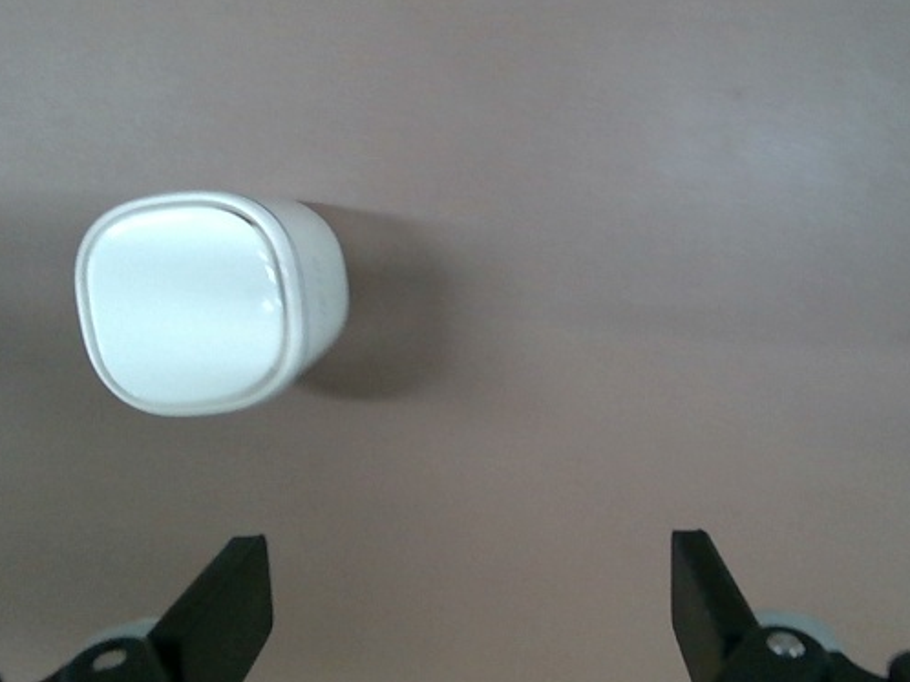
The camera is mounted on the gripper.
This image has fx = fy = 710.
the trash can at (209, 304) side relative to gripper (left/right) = left
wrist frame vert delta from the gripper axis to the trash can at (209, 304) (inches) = up: 0.5
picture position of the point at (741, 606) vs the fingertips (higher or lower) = lower
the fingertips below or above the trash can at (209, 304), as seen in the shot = below
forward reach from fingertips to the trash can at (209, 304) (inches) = 9.7
